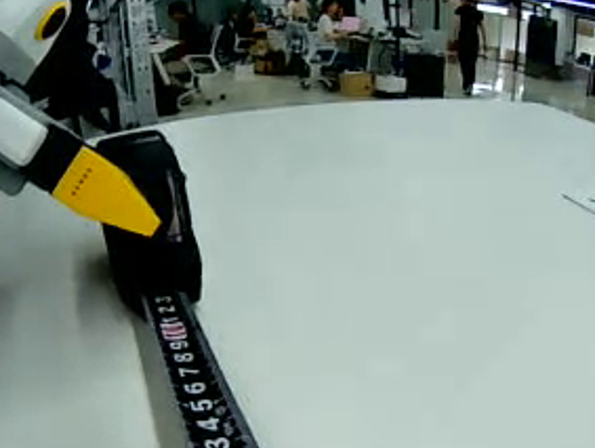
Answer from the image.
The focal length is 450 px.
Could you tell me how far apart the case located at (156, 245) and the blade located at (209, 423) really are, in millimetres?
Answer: 101 mm
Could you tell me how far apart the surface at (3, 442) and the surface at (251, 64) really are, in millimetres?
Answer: 5929 mm
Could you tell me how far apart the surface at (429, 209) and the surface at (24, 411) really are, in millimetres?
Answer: 317 mm
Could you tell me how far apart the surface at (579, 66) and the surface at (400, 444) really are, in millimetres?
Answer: 6633 mm
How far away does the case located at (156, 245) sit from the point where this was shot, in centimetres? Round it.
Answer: 21 cm
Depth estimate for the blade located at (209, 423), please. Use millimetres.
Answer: 135 mm
